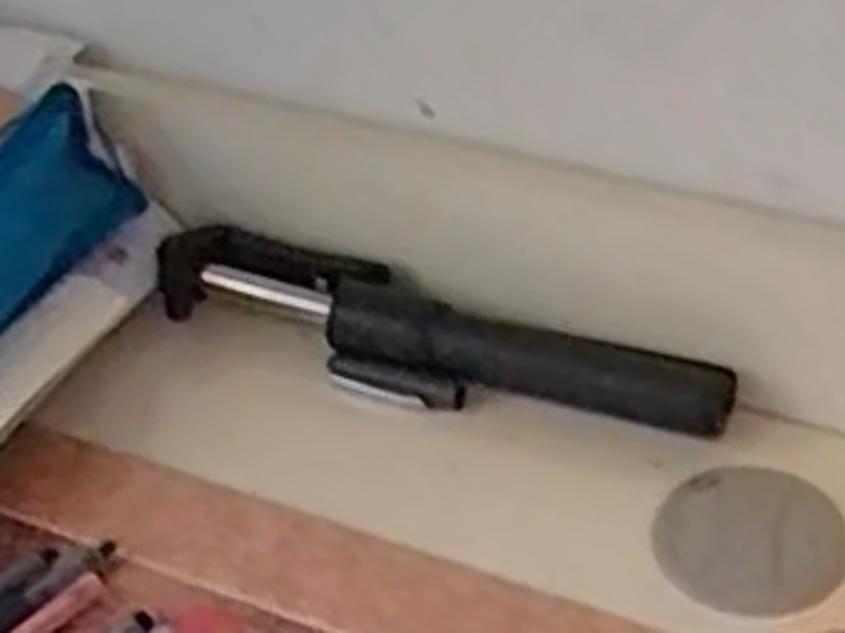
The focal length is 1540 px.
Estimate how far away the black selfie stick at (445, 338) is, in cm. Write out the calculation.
Endpoints: (157, 261), (723, 433)
Actual span ≈ 23.9 cm
Span in the image = √((723 − 157)² + (433 − 261)²) = 592 px
Distance = focal length × actual span / span in the image = 1540 × 23.9 / 592 = 62.2 cm
